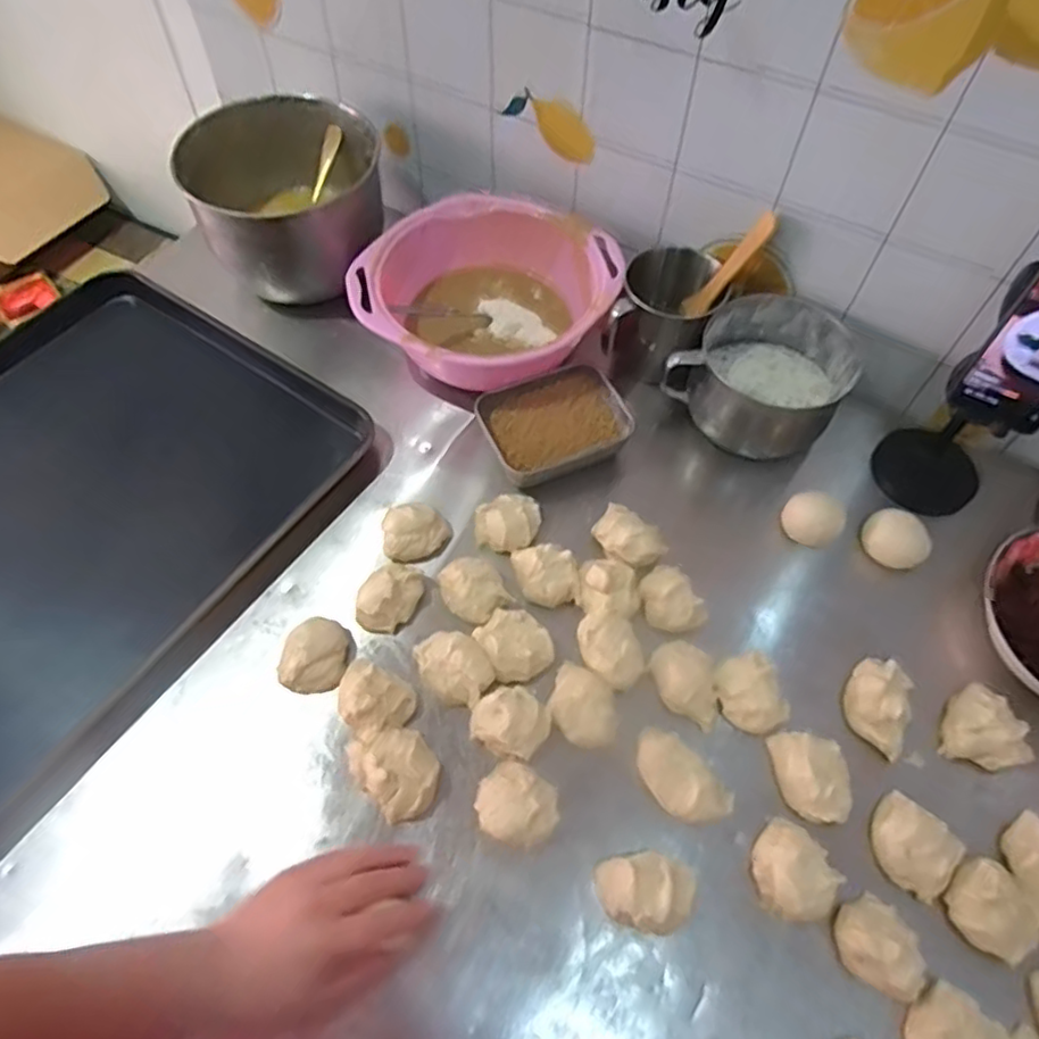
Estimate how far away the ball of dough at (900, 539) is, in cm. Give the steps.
Edges: (860, 541), (932, 541)
Actual size ≈ 6.7 cm
Apparent size = 932 - 860 = 72 px
Focal length ≈ 710 px
Depth = focal length × actual size / apparent size = 710 × 6.7 / 72 = 66.1 cm
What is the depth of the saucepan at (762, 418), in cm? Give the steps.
Edges: (829, 311), (705, 436)
Actual size ≈ 17.5 cm
Apparent size = √((829 - 705)² + (436 - 311)²) = 176 px
Depth = focal length × actual size / apparent size = 710 × 17.5 / 176 = 70.6 cm
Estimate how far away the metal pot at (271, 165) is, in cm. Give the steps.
Edges: (170, 172), (379, 172)
Actual size ≈ 22.7 cm
Apparent size = 379 - 170 = 209 px
Depth = focal length × actual size / apparent size = 710 × 22.7 / 209 = 77.1 cm
